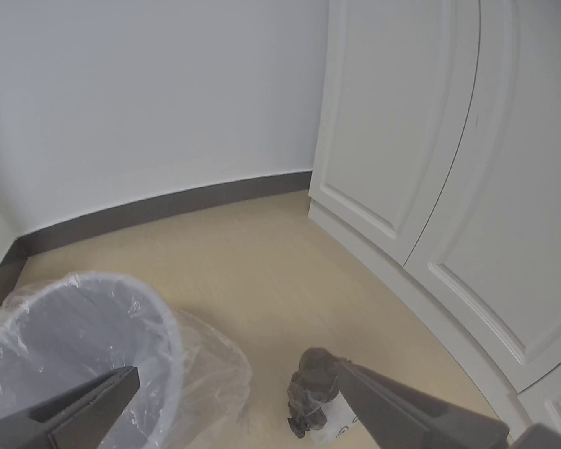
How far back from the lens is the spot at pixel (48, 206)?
Around 46 cm
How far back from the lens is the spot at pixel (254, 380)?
Around 32 cm
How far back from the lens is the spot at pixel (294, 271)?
Around 58 cm
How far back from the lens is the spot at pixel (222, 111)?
Around 67 cm
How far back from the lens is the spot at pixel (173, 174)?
Around 68 cm
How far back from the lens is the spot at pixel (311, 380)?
Around 22 cm
